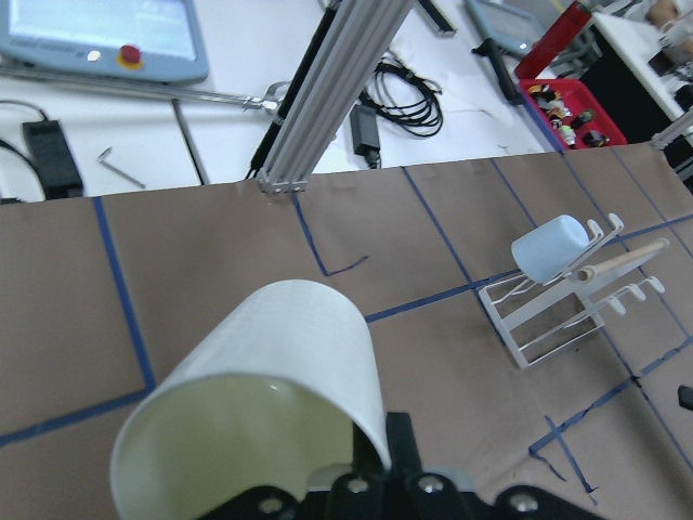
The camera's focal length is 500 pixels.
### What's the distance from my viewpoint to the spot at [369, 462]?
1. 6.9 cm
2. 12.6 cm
2.

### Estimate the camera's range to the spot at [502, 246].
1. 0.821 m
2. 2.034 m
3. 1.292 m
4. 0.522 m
1.

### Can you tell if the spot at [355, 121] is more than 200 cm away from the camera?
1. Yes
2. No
2.

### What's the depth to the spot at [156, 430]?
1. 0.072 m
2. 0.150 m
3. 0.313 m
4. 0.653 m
2.

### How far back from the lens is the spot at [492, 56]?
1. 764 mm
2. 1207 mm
2.

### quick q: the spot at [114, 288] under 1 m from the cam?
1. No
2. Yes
2.

